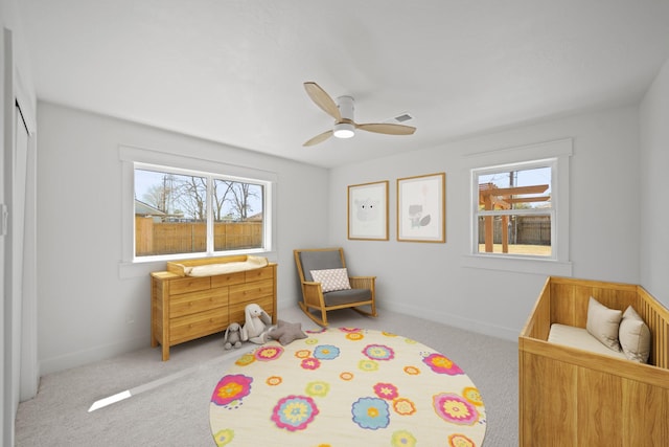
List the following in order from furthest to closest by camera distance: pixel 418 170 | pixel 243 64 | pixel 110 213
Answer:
pixel 418 170
pixel 110 213
pixel 243 64

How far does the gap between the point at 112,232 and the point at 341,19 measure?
2890 millimetres

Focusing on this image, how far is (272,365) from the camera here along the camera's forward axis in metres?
2.62

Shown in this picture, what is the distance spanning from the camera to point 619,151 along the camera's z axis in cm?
259

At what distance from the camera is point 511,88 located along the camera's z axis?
2.22 meters

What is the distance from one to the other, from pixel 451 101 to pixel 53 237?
3.73 metres

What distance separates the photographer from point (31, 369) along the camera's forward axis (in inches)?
82.0

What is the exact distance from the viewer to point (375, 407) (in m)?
2.03

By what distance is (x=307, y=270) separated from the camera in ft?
14.2

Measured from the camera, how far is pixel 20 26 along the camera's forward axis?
1497 mm

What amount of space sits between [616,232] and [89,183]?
504cm

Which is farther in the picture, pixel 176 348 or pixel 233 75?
pixel 176 348

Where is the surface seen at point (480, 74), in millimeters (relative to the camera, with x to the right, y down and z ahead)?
(1058, -1077, 2014)

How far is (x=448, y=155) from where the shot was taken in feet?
12.1

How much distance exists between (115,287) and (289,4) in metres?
3.02

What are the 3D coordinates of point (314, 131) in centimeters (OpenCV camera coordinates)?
(-23, -105, 316)

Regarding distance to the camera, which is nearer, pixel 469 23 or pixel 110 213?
pixel 469 23

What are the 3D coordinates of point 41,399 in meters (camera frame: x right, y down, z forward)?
(-2.20, 1.32, 2.08)

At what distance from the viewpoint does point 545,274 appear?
9.78ft

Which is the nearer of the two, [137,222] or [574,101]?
[574,101]

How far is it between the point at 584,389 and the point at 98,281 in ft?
12.2

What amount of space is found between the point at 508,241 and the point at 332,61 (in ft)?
9.41

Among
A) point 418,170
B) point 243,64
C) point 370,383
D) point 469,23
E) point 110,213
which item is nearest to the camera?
point 469,23
